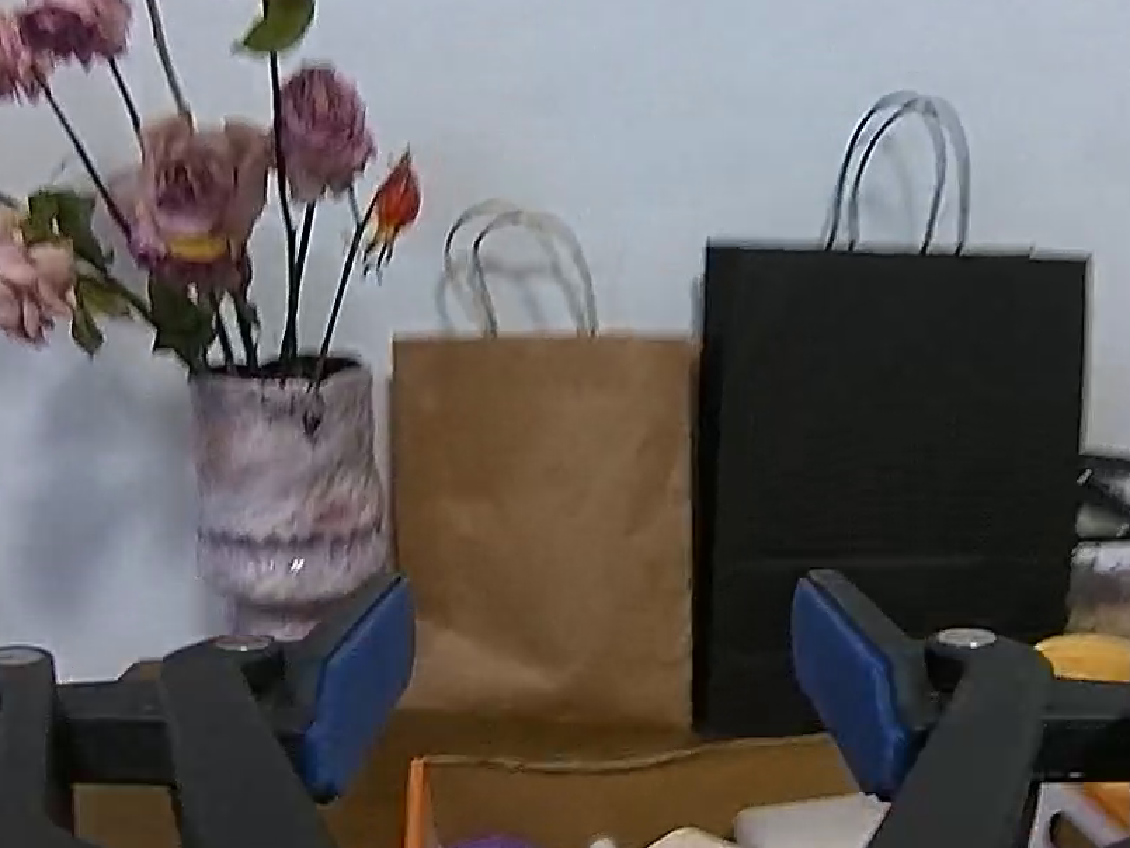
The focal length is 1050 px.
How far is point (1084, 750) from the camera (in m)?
0.092
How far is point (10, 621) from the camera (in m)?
0.766
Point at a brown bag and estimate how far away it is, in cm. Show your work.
Location: (538, 454)
Endpoints: (538, 719), (544, 218)
Apparent span = √((544 − 538)² + (719 − 218)²) = 501 px
Physical span ≈ 34.8 cm
Distance = focal length × physical span ÷ apparent span = 1050 × 34.8 ÷ 501 = 72.9 cm
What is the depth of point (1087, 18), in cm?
72.8
